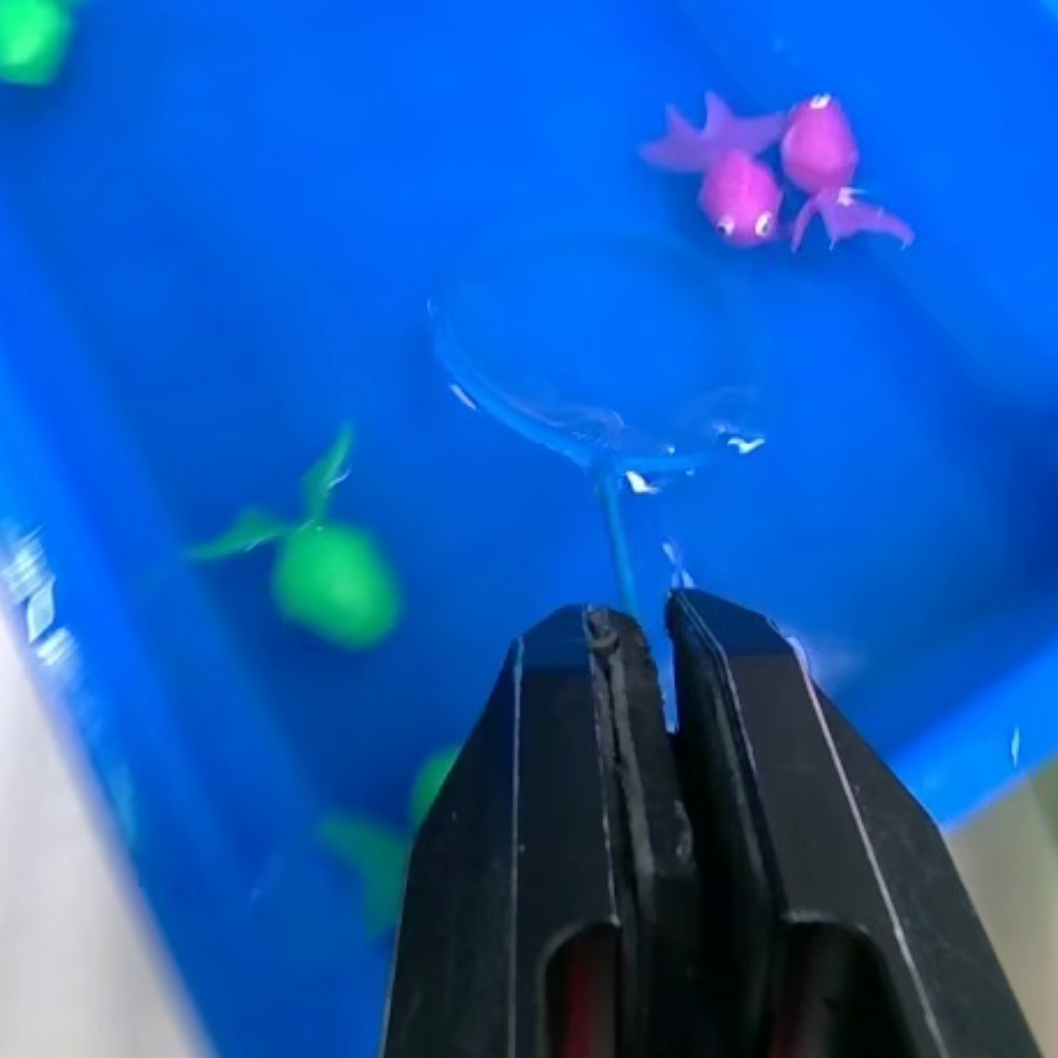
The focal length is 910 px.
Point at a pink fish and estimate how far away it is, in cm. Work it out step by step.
Location: (821, 151)
Endpoints: (835, 103), (852, 233)
Size in pixels = √((852 − 835)² + (233 − 103)²) = 131 px
Physical size ≈ 2.7 cm
Depth = focal length × physical size / size in pixels = 910 × 2.7 / 131 = 18.8 cm
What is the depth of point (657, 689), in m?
0.075
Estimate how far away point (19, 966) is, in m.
0.142
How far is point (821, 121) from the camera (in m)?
0.186
